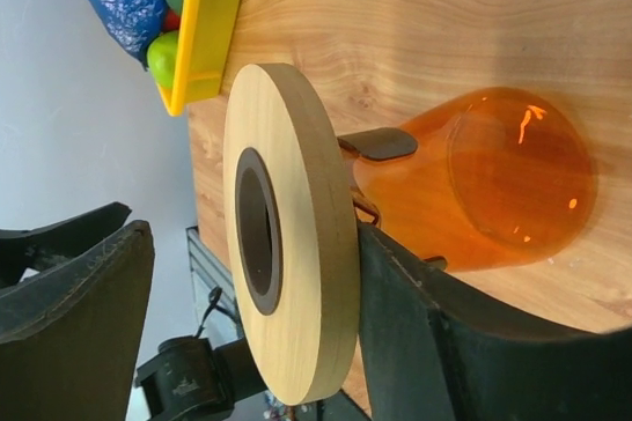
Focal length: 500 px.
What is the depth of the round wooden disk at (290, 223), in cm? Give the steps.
Physical size ~ 11.1 cm
Endpoints: (274, 64), (309, 400)
Size in pixels = sqrt((309 - 274)**2 + (400 - 64)**2) = 338 px
Depth = focal length * physical size / size in pixels = 500 * 11.1 / 338 = 16.4 cm
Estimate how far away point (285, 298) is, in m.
0.169
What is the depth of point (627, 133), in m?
0.199
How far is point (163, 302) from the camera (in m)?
0.840
